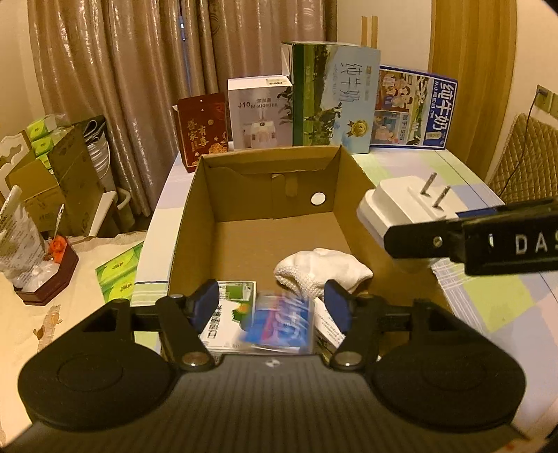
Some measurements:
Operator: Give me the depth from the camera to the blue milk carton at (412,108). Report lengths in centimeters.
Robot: About 57.9 cm.
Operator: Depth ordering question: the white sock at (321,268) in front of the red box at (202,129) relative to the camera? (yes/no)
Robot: yes
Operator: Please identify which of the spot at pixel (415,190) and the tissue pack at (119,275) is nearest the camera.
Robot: That would be the spot at pixel (415,190).
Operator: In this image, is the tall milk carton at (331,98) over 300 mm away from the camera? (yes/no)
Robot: yes
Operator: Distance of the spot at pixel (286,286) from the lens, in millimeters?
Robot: The depth is 334 mm.
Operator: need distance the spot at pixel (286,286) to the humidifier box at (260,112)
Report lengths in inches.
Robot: The distance is about 14.5 in.
